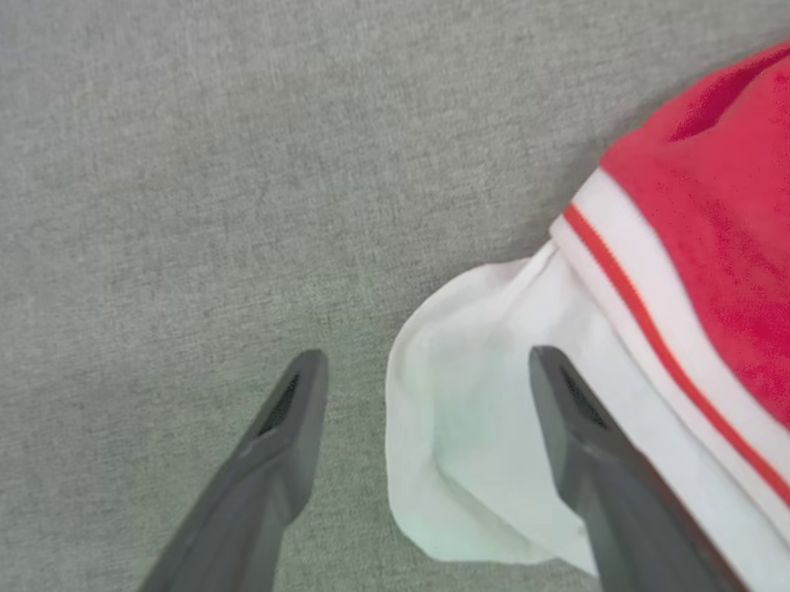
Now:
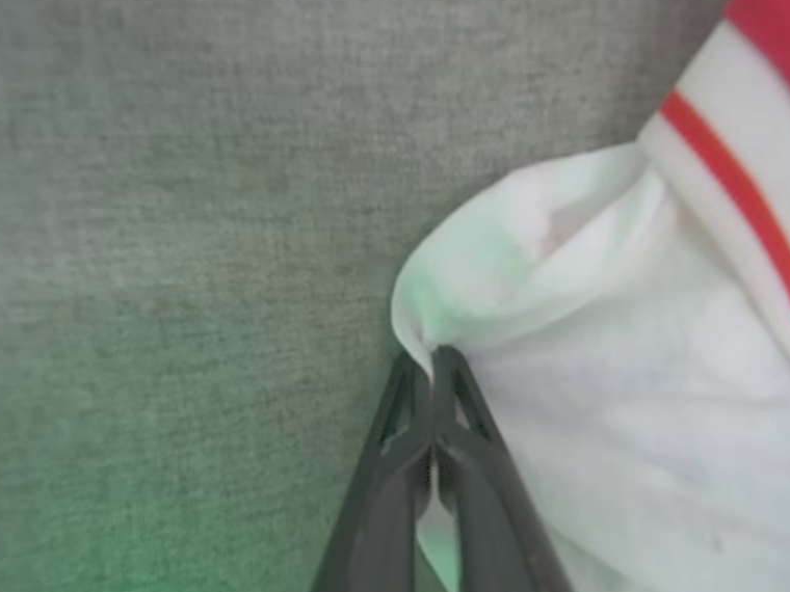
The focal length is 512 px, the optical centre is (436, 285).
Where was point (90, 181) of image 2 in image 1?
[364, 339]
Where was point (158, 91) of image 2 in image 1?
[393, 288]
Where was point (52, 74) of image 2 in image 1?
[341, 288]
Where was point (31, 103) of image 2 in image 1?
[332, 304]
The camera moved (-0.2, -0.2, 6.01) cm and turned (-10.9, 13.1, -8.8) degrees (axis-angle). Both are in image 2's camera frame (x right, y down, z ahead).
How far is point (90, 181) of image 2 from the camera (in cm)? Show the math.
Same point in image 1: (364, 339)
Lens distortion: small
Corrected for the turn = (364, 339) rotated by (10.9, -13.1, 8.8) degrees = (238, 220)
Disparity in x = 238 - 90 = 148 px
Pixels from centre = 238 - 436 = -198 px
Depth = (focal length * move right - pixels from centre * move ahead) / disparity = (512 * (-0.2) - (-198) * 6.01) / 148 = (-102.4 - (-1189.98)) / 148 = 1087.58 / 148 = 7.3 cm
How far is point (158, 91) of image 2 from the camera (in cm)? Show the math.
Same point in image 1: (393, 288)
Lens distortion: small
Corrected for the turn = (393, 288) rotated by (10.9, -13.1, 8.8) degrees = (277, 171)
Disparity in x = 277 - 158 = 119 px
Pixels from centre = 277 - 436 = -159 px
Depth = (focal length * move right - pixels from centre * move ahead) / disparity = (512 * (-0.2) - (-159) * 6.01) / 119 = (-102.4 - (-955.59)) / 119 = 853.19 / 119 = 7.2 cm
